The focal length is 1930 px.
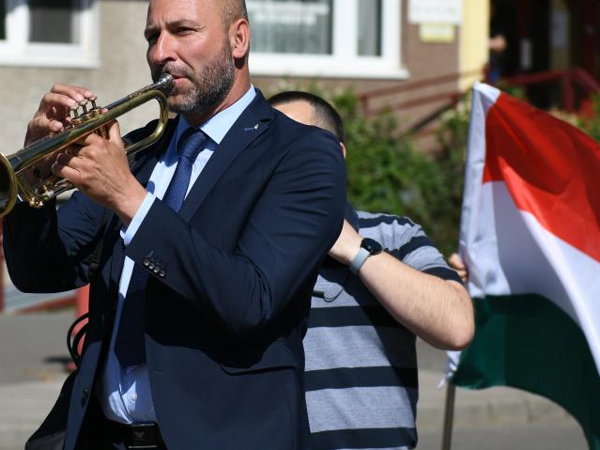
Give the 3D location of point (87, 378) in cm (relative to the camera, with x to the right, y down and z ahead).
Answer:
(-41, 29, 370)

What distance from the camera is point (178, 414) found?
3504 millimetres

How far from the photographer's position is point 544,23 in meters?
25.0

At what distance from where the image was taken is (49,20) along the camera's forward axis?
67.4ft

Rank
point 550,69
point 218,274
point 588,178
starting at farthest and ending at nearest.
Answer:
1. point 550,69
2. point 588,178
3. point 218,274

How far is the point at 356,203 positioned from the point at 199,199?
14407 mm

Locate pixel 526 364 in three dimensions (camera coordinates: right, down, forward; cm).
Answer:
(71, 44, 618)

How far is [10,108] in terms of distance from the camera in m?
20.1

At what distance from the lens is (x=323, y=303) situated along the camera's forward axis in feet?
14.8

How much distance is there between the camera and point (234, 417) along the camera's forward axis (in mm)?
3524

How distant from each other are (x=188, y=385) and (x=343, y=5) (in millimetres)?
18858

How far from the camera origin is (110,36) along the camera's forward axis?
20692 mm

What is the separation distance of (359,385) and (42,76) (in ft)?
53.0

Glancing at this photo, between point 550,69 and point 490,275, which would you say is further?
point 550,69

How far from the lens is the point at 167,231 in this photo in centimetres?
340

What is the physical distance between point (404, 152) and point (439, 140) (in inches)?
70.5

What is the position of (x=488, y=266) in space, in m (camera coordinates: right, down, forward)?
(0.61, 0.13, 6.28)

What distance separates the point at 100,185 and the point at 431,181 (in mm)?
15366

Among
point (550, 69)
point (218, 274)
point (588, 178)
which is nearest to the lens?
point (218, 274)

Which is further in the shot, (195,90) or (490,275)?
(490,275)

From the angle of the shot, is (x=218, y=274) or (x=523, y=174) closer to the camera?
(x=218, y=274)

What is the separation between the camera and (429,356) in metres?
14.9

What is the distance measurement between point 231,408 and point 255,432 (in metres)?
0.06
